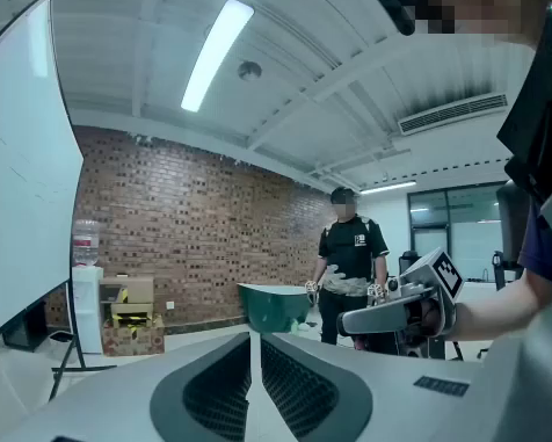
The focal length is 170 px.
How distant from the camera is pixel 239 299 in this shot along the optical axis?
2.266 meters

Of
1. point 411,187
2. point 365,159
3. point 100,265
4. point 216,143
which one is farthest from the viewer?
point 411,187

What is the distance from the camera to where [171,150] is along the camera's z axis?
1.901m

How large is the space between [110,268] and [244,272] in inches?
65.89

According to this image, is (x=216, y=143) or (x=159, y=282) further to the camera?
(x=216, y=143)

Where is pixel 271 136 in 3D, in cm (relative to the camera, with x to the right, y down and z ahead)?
(-4.4, -131.5, 261.5)

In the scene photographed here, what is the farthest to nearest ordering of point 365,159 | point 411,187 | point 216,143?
point 411,187 > point 365,159 > point 216,143

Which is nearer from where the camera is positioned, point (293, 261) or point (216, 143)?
point (216, 143)

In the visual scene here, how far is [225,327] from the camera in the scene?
2033mm

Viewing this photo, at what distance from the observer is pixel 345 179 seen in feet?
11.697

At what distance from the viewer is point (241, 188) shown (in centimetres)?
250.3

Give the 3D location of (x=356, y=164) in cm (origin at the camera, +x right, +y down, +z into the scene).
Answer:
(148.0, -105.2, 308.0)

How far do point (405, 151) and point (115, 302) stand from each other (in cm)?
416.0

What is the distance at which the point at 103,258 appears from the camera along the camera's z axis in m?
1.299

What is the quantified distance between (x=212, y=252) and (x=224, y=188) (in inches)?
34.75

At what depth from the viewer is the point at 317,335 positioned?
2.002m

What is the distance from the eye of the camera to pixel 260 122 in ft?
7.661

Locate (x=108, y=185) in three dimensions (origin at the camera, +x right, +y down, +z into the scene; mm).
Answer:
(-1794, -446, 1407)

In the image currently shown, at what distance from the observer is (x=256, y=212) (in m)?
2.619

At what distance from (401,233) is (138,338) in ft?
16.811

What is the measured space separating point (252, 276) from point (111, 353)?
1.945m

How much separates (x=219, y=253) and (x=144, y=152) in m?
1.577

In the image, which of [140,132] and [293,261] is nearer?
[140,132]
